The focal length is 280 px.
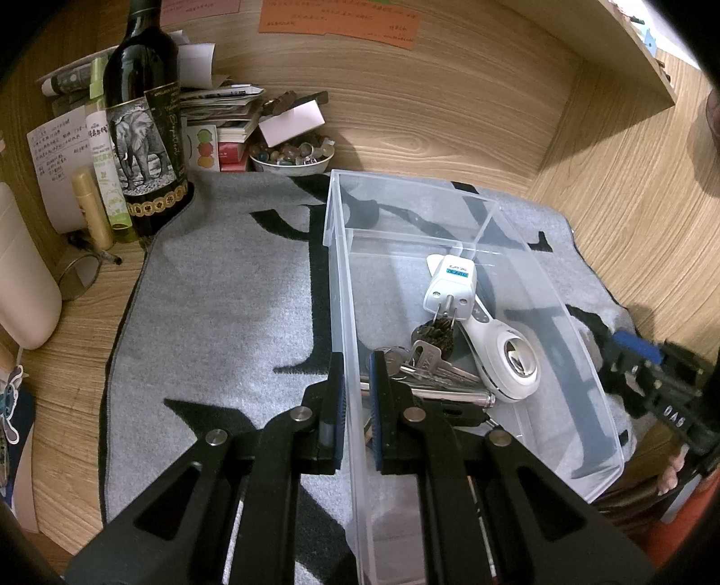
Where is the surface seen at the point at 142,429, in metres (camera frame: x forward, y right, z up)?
(0.120, -0.140, -0.089)

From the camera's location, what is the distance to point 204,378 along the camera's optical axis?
0.510 ft

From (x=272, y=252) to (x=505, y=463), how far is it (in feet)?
0.764

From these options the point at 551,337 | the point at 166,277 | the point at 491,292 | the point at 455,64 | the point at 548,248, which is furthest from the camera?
the point at 548,248

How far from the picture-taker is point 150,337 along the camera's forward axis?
16.3 centimetres

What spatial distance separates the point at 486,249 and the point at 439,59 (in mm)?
291

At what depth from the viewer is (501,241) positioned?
232mm

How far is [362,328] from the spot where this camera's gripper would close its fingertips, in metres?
0.077

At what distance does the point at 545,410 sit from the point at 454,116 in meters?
0.414

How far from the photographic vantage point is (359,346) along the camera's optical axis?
7.71 inches

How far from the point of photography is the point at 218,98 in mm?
199

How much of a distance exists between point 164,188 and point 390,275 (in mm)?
222

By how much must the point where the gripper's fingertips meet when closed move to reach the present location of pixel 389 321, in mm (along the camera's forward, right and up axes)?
(84, 24, 11)

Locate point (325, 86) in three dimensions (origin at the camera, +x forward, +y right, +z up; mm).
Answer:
(298, -46, 277)

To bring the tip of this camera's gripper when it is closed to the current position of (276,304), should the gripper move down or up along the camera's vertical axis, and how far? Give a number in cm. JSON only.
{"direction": "up", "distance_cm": 2.4}

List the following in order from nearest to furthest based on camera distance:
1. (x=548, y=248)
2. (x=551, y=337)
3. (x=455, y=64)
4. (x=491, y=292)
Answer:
(x=551, y=337), (x=491, y=292), (x=455, y=64), (x=548, y=248)

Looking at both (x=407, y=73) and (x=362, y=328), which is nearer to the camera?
(x=362, y=328)

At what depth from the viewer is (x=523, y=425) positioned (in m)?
0.170

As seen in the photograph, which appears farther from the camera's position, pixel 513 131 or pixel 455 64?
pixel 513 131

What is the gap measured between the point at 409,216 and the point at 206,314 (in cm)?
19.1

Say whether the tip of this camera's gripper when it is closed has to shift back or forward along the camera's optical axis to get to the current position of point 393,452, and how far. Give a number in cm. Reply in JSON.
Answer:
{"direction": "back", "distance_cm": 6.4}

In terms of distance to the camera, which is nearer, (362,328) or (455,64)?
(362,328)

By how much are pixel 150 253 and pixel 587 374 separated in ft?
1.182

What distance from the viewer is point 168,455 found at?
0.379 feet

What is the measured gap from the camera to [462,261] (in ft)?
0.614

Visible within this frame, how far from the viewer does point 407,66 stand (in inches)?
11.31

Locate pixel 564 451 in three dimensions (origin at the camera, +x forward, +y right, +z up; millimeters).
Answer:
(149, 165, -130)
